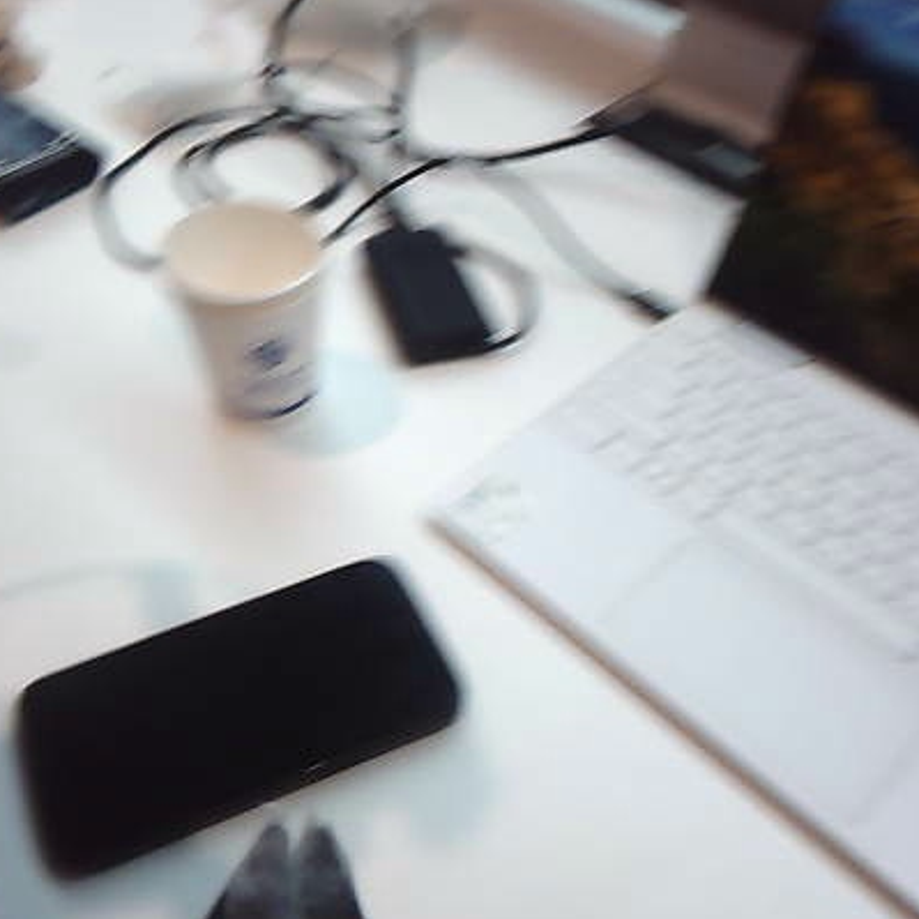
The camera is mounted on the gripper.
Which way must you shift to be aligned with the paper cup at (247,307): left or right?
Left.
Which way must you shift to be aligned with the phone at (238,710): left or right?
Left.
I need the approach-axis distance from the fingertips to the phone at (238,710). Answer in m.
Something like 0.221m.
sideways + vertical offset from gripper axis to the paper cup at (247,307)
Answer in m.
Move the gripper 0.057m to the left and 0.103m down.
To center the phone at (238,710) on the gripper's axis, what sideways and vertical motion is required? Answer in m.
To center the phone at (238,710) on the tool axis, the gripper moves 0.052m to the left and 0.217m down.
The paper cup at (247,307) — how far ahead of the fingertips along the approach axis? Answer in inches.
Close to 13.3in.
